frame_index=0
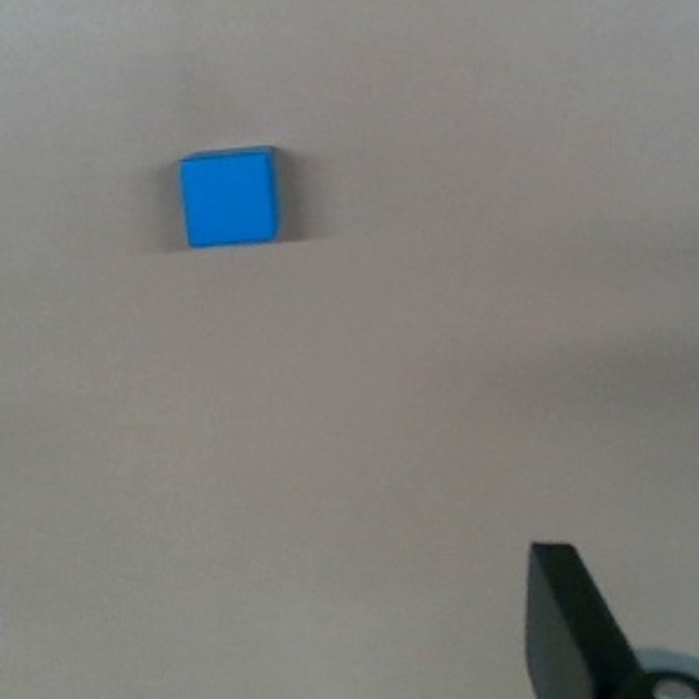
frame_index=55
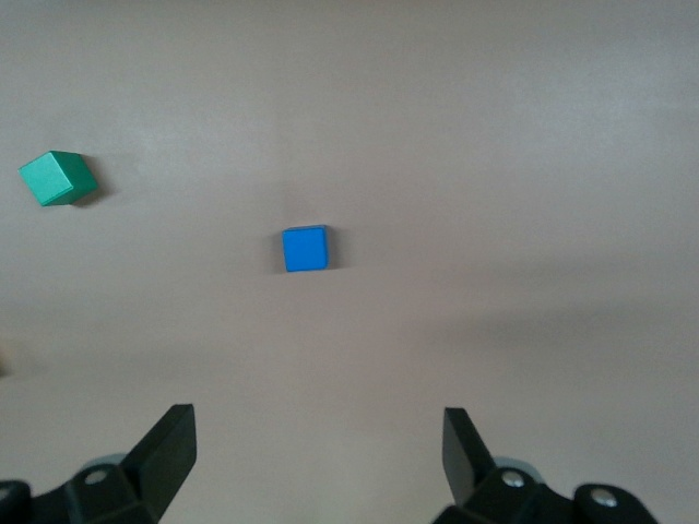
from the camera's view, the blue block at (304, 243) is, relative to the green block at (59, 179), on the right.
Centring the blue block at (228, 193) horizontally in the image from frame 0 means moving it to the right.
